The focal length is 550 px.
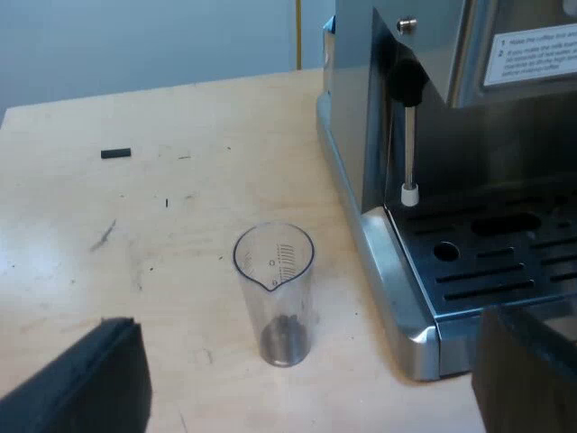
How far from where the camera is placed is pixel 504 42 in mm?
230

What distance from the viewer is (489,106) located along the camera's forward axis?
15.76 inches

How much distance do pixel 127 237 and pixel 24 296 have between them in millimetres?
98

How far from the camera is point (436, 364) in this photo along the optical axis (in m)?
0.377

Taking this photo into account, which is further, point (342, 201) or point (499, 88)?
point (342, 201)

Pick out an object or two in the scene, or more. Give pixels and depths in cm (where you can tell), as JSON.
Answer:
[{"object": "pale wooden counter", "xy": [180, 225], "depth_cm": 51.8}, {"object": "brushed-steel espresso machine", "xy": [361, 135], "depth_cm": 41.3}, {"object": "slotted drip tray", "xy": [506, 262], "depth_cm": 40.1}, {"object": "thin metal steam wand", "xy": [409, 145], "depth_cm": 37.7}, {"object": "clear cylindrical measuring glass", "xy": [274, 293]}]

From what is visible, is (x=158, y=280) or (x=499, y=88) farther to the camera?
(x=158, y=280)

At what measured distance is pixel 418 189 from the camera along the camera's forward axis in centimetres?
44.1

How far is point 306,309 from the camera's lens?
37.0cm

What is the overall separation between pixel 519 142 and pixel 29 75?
974mm

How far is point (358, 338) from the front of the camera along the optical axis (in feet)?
1.401

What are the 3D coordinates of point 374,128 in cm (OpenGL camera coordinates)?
(5.7, 7.3, -39.5)

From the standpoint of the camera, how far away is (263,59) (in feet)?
3.682

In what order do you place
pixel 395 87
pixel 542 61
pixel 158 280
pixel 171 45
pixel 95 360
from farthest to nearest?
pixel 171 45, pixel 158 280, pixel 395 87, pixel 542 61, pixel 95 360

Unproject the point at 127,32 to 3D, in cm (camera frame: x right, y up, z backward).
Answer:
(-31.9, 37.6, -104.6)

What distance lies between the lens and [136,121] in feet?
2.073

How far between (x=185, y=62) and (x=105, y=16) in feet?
0.544

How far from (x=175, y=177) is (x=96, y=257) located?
0.389 feet
